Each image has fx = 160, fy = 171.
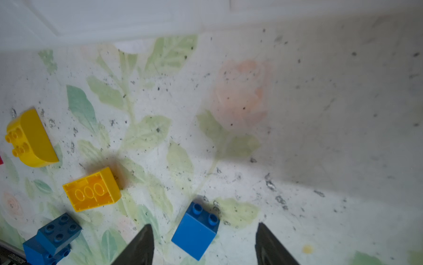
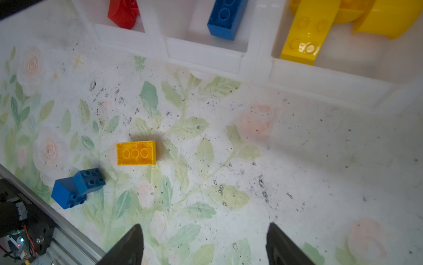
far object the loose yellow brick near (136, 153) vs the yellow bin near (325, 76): loose yellow brick
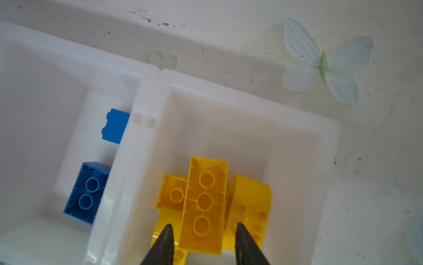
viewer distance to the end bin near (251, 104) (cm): 10
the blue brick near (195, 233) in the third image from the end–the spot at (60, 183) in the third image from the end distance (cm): 20
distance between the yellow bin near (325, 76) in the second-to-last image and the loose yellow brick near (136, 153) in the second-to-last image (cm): 23
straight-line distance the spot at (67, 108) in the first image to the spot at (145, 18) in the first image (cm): 15
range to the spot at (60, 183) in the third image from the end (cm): 20
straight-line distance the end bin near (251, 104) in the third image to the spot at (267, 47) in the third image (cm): 13
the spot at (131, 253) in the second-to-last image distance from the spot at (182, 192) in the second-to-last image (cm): 15
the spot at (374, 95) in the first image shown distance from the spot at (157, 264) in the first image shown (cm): 25
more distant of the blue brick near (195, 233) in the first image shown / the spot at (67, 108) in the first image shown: spot at (67, 108) in the first image shown
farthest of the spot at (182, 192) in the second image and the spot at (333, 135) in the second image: spot at (182, 192) in the second image
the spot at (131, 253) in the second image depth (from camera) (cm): 7
